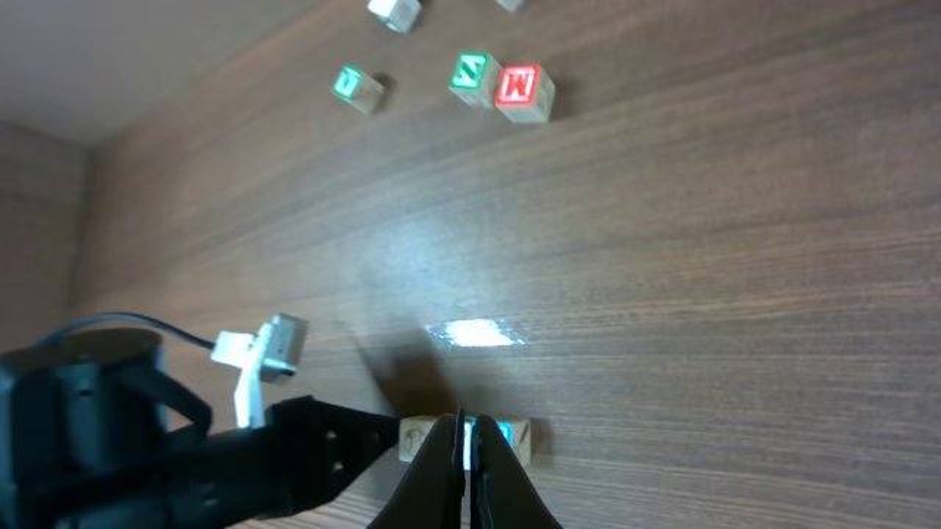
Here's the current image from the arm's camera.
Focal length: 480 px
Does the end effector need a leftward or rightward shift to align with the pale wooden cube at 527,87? right
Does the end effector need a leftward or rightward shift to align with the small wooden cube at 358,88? left
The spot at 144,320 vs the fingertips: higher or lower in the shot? In the shot, the spot at 144,320 appears higher than the fingertips.
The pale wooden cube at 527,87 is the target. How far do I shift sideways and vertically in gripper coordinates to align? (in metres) You'd move 0.041 m to the right and 0.045 m up.
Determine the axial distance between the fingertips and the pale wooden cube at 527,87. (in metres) 0.284 m.
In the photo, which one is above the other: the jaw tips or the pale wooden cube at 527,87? In the photo, the pale wooden cube at 527,87 is above the jaw tips.
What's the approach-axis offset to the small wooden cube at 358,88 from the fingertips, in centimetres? 39.0 cm more.
